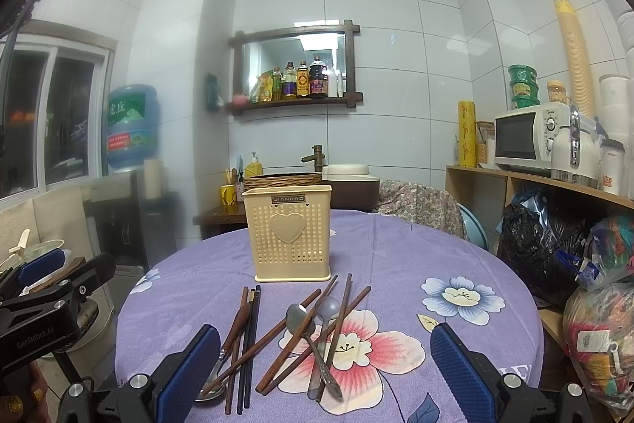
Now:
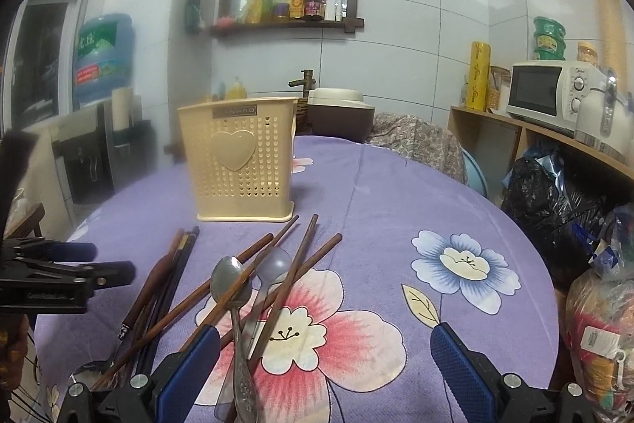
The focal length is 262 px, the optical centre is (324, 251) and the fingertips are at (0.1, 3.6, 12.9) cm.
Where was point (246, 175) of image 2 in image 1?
[297, 247]
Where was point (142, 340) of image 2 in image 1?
[239, 360]
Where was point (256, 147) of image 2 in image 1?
[305, 226]
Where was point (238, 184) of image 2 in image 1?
[290, 253]
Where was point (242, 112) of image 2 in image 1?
[294, 200]
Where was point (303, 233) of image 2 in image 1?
[344, 287]
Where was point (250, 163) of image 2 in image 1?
[300, 237]
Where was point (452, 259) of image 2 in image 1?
[451, 295]
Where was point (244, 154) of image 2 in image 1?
[296, 231]
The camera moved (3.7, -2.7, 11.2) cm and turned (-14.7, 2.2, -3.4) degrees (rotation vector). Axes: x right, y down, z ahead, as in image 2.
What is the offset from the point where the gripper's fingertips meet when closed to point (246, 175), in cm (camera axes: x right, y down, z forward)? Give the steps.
Match in image 1: (297, 247)
Lens distortion: too large to triangulate
Depth by eye: about 29.2 cm
Right of the camera: about -9.3 cm
Down from the camera: about -9.0 cm
From the fingertips = (right, down, depth) - fingertips = (-9.3, -9.0, 29.2) - (0.1, 3.6, 12.9) = (-9.4, -12.6, 16.3) cm
Between the fingers? no
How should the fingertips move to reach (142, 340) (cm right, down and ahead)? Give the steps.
Match in image 1: (239, 360)
Lens distortion: too large to triangulate
Depth by eye: about 15.7 cm
Right of the camera: about -14.1 cm
Down from the camera: about 6.9 cm
From the fingertips = (right, down, depth) - fingertips = (-14.1, 6.9, 15.7) - (0.1, 3.6, 12.9) = (-14.2, 3.3, 2.8) cm
Between the fingers? no
